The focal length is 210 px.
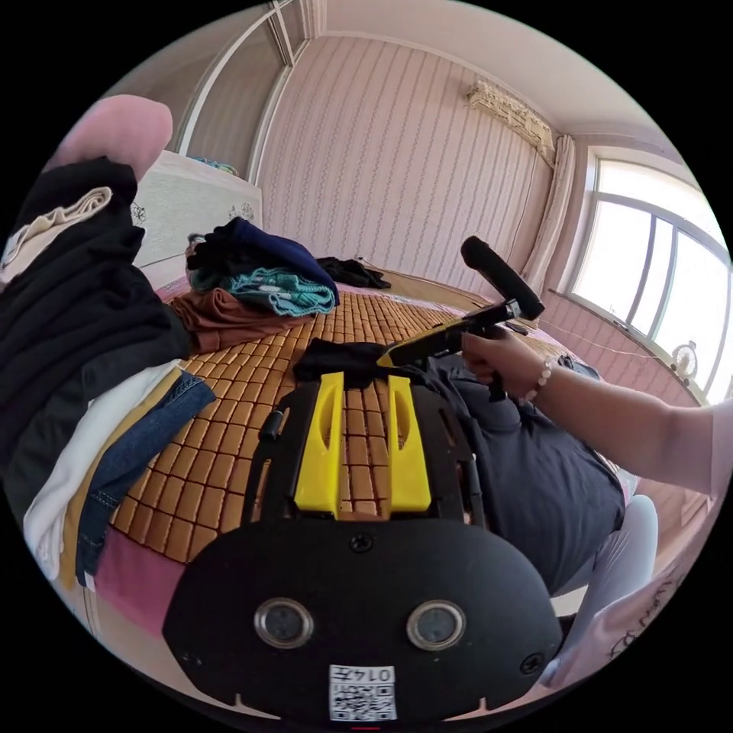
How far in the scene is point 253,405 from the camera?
0.255m

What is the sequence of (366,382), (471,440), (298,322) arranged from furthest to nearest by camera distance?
1. (298,322)
2. (366,382)
3. (471,440)

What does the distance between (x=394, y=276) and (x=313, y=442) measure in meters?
1.591

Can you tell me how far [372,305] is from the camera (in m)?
0.709

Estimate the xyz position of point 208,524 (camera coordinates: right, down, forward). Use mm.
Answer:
(-140, 130, 129)

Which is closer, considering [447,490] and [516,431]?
[447,490]

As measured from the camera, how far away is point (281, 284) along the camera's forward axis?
0.368 metres

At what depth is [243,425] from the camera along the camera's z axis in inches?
8.91

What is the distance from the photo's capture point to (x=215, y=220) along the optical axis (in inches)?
29.70

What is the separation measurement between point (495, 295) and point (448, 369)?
6.856 feet

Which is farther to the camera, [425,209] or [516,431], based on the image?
[425,209]

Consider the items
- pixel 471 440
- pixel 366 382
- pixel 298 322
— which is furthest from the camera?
pixel 298 322

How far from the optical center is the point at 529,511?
7.29 inches

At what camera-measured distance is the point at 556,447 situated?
0.279 m

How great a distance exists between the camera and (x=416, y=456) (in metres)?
0.075

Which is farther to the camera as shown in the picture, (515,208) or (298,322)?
(515,208)

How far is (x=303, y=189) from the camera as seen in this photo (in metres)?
1.268

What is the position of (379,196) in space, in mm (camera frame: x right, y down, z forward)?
(85, -1417, 1377)

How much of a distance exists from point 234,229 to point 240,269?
6.8cm

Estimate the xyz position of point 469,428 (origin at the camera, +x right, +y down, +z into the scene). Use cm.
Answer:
(13.5, 7.2, 26.5)

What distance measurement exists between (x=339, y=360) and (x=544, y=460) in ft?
1.198

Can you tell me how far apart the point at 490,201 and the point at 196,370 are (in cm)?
239.3

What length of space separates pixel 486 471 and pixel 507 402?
156 millimetres
